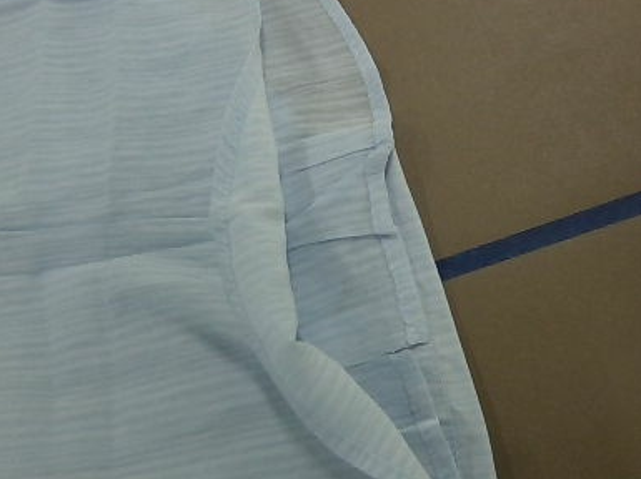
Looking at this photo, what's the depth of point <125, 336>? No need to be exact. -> 0.36 m
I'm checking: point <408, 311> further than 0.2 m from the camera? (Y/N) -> Y
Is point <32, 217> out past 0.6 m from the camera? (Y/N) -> N
